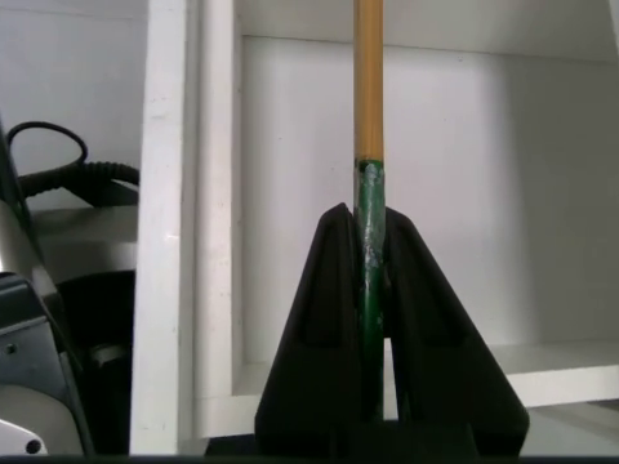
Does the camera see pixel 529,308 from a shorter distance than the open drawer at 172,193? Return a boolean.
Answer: false
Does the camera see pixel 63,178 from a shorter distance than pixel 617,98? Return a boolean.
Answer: false
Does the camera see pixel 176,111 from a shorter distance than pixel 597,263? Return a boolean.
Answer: true
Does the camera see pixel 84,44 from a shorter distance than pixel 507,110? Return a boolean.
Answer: false
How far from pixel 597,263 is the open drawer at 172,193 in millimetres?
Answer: 348 millimeters
